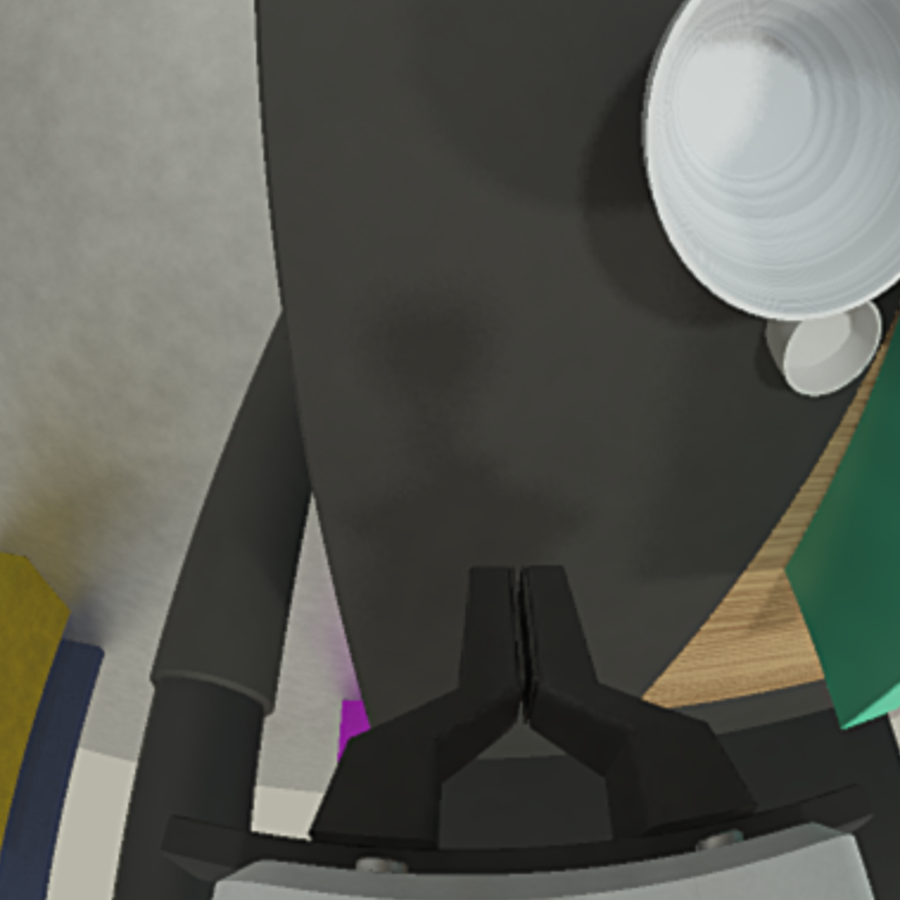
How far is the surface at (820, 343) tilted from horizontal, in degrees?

1

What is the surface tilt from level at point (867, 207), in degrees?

62

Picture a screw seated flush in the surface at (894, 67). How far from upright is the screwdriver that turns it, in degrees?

63

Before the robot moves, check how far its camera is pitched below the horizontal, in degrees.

46

